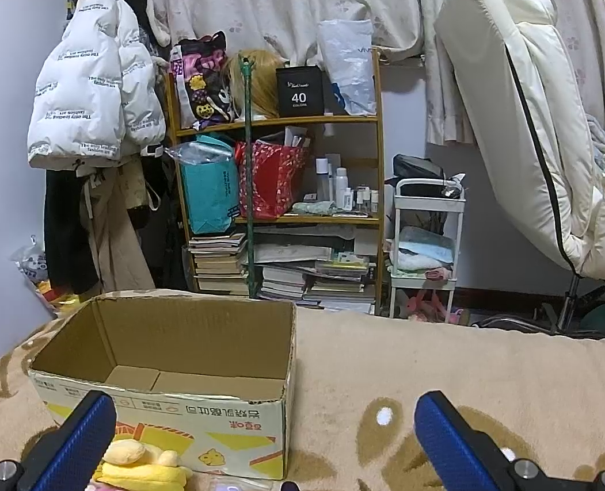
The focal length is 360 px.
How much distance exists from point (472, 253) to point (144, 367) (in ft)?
4.170

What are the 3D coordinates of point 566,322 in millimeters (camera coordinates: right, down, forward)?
(862, 210, 893)

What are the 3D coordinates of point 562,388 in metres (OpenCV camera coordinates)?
(0.346, 0.168, 0.342)

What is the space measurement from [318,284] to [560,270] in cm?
103.8

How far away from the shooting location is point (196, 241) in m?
1.185

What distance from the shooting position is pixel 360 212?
1135mm

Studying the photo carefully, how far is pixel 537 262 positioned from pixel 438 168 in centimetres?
65.3

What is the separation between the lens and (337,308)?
1.202 meters

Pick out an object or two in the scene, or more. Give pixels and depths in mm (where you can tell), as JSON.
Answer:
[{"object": "cream recliner chair", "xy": [572, 157]}, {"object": "yellow plush", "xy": [143, 471], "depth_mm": 191}]

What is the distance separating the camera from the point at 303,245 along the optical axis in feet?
3.961

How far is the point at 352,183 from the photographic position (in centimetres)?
128.8

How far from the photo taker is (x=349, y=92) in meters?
1.002

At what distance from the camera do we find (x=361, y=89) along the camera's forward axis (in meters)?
0.987

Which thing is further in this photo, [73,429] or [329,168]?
[329,168]

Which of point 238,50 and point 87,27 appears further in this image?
point 238,50

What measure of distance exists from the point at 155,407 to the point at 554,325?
120.6 centimetres

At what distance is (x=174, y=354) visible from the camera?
38.3 centimetres

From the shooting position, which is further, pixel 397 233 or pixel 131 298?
pixel 397 233
